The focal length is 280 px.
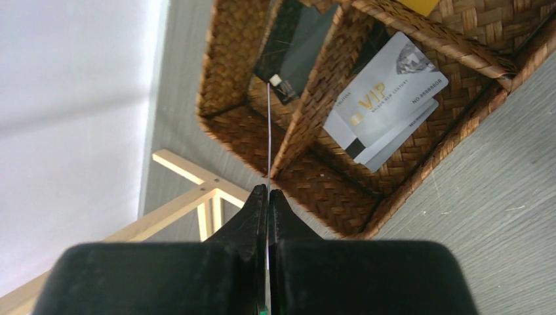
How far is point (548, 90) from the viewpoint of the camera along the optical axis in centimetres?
18.1

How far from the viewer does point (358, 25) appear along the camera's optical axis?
194 mm

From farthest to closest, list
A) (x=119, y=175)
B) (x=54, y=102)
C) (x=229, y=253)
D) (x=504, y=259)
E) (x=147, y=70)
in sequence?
1. (x=119, y=175)
2. (x=147, y=70)
3. (x=54, y=102)
4. (x=504, y=259)
5. (x=229, y=253)

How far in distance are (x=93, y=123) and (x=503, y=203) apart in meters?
0.49

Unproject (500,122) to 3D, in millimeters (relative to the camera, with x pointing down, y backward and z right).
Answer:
(-28, -201, 162)

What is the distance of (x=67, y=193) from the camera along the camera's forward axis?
0.45 meters

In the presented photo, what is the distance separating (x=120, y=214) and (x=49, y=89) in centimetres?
35.1

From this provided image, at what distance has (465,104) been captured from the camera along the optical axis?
0.21m

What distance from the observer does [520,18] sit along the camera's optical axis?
0.17m

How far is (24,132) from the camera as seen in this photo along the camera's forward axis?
1.110 ft

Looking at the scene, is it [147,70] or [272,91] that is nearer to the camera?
[272,91]

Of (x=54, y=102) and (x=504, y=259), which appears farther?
(x=54, y=102)

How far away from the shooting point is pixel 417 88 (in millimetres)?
218

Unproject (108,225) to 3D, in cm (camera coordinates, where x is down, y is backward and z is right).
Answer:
(13.7, -59.9, -35.4)

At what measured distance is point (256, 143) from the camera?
0.28 metres

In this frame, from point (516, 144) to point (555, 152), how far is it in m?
0.02
